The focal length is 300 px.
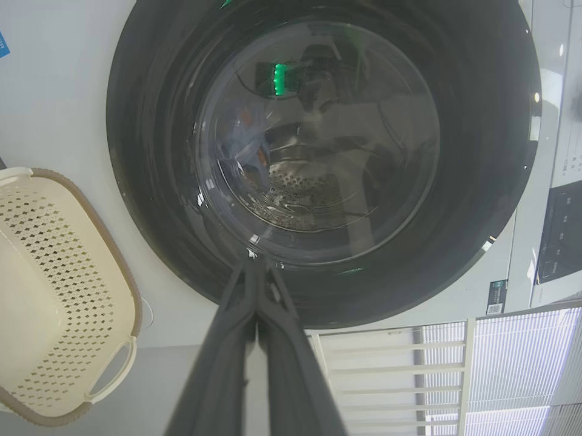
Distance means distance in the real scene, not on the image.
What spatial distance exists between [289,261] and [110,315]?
324 mm

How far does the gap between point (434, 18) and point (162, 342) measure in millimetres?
641

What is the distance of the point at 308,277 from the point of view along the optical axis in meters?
0.432

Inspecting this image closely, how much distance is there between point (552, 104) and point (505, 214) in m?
0.130

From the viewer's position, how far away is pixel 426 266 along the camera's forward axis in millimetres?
398

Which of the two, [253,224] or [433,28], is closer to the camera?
[433,28]

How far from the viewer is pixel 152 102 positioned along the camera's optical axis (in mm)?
333

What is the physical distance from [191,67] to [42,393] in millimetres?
472

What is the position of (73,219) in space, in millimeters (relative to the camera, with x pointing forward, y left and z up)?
(419, 331, -2)

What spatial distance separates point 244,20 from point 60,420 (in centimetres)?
49.8

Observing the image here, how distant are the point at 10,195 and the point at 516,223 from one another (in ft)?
2.267

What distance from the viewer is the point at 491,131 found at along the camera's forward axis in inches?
12.66

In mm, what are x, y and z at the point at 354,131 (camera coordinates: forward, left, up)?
(376, -79, 106)

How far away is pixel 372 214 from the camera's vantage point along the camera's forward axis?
1.339 feet

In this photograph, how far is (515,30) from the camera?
0.281m

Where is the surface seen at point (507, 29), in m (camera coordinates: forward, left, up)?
(0.280, -0.196, 0.171)

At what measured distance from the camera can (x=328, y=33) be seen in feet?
1.103

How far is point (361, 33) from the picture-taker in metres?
0.331

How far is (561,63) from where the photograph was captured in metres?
0.325
